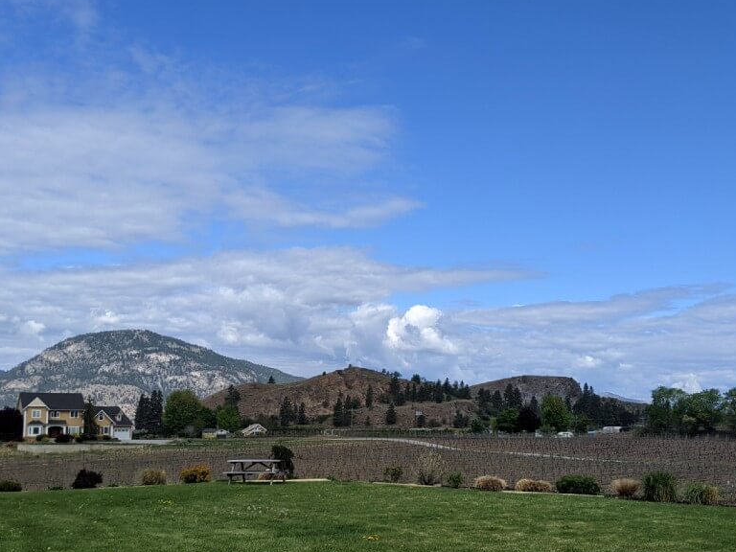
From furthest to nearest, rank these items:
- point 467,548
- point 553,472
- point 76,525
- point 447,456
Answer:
1. point 447,456
2. point 553,472
3. point 76,525
4. point 467,548

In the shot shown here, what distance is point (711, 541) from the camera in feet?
50.9

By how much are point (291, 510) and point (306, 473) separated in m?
26.8

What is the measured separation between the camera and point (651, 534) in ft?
54.9

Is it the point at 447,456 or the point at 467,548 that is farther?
the point at 447,456

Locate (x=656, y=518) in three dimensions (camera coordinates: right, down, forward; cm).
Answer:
(725, 611, 1926)

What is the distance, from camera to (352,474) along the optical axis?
151ft

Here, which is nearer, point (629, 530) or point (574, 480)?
point (629, 530)

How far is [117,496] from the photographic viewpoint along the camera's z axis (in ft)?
94.0

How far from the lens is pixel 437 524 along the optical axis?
18943 millimetres

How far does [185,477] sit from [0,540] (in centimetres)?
2028

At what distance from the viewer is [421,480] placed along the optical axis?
35754 mm

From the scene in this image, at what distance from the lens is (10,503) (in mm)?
26971

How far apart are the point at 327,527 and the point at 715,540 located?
8659 millimetres

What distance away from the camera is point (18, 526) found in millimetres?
20490

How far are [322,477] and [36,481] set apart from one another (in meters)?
24.8

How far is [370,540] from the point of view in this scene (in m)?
16.5

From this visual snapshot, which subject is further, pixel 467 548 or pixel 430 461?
pixel 430 461

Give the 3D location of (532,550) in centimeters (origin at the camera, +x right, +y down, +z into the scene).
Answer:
(320, 536, 1500)

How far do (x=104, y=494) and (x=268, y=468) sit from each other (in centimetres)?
1389

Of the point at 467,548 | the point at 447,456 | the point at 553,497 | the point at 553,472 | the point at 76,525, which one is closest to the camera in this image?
the point at 467,548

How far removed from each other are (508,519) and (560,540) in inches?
134

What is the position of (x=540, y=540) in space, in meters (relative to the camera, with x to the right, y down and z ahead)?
(3.65, 5.59, 16.27)
